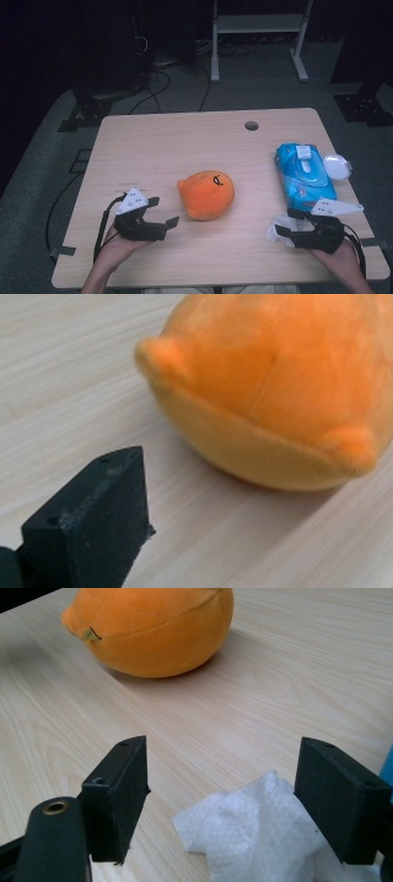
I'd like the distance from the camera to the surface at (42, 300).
about 339 millimetres

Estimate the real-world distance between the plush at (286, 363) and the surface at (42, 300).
about 262 millimetres

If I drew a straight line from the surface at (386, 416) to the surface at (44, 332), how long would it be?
about 255 millimetres

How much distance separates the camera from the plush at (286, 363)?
about 147 millimetres

